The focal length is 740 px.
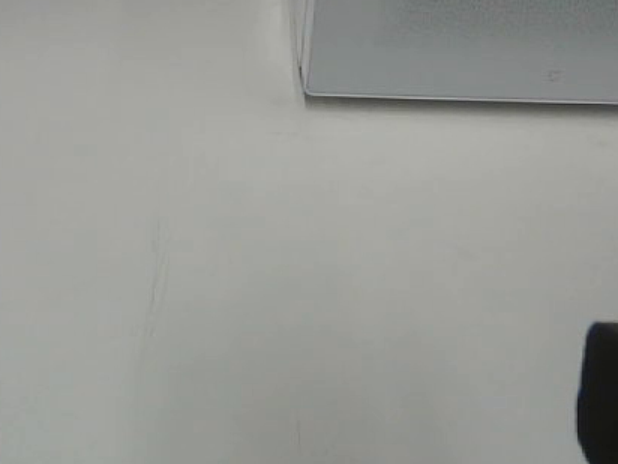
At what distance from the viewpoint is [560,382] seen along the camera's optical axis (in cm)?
41.0

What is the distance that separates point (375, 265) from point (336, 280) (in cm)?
2.7

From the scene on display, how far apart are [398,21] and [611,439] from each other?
0.392 meters

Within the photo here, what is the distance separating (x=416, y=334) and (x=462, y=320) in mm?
30

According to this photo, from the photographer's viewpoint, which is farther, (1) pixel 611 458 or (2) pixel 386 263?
(2) pixel 386 263

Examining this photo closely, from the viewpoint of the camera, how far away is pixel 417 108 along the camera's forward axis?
536mm

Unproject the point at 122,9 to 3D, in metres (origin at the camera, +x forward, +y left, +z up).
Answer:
(0.585, 0.150, 0.178)

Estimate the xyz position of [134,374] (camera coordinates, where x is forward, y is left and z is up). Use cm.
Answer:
(39.0, 9.2, -7.5)

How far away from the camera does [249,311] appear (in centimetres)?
42.0

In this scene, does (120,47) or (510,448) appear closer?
(510,448)

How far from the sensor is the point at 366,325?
1.384 ft

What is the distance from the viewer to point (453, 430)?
38.8 centimetres

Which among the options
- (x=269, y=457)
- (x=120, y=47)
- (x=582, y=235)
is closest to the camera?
(x=269, y=457)

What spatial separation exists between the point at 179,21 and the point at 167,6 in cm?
2.3

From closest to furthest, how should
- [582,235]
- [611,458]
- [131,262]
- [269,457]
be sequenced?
1. [611,458]
2. [269,457]
3. [131,262]
4. [582,235]

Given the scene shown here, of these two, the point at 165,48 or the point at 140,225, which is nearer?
the point at 140,225

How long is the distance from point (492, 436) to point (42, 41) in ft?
1.376

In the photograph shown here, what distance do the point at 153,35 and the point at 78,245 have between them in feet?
0.679

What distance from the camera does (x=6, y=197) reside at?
0.456 meters

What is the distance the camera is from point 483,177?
0.499 metres

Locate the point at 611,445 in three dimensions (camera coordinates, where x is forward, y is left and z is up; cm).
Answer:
(11.5, -4.5, -3.2)

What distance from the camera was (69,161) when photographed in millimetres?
479

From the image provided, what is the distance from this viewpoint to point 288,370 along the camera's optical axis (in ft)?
1.311
